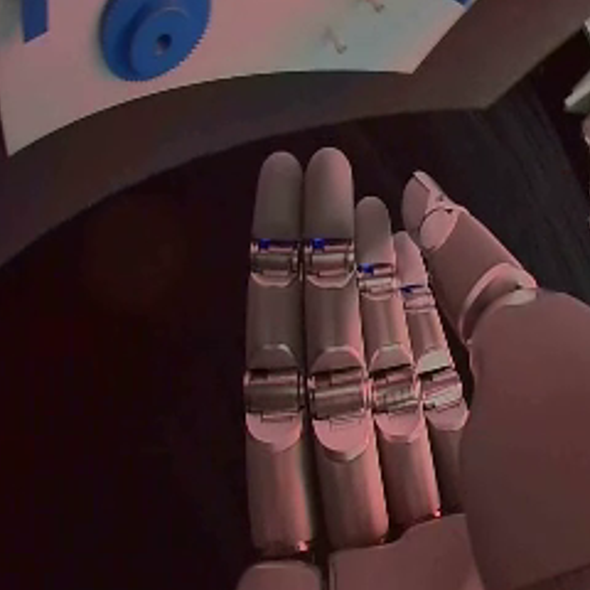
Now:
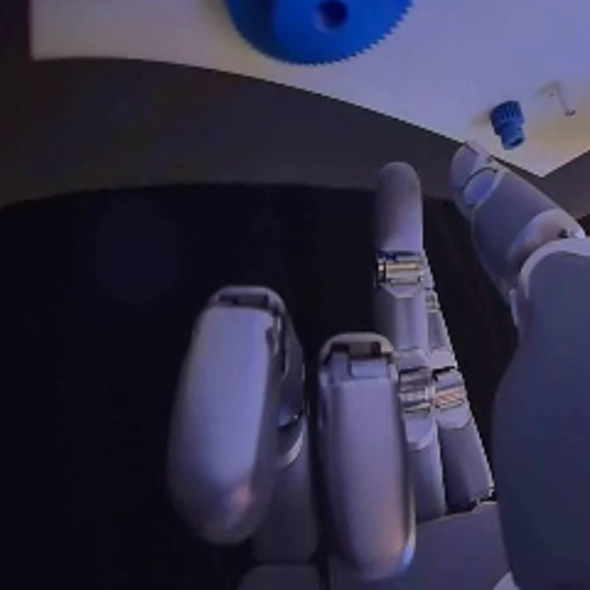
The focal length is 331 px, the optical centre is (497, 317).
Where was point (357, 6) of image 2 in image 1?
[175, 31]
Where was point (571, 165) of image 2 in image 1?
[437, 54]
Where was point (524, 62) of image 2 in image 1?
out of view
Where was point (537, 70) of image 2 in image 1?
out of view
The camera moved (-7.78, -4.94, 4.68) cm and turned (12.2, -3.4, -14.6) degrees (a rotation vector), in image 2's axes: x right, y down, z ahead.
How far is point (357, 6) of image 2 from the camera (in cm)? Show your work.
Match in image 1: (175, 31)
Lens distortion: too large to triangulate
Estimated depth ≈ 7.5 cm
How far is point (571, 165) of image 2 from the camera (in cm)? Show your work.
Match in image 1: (437, 54)
Lens distortion: too large to triangulate
Estimated depth ≈ 37.2 cm
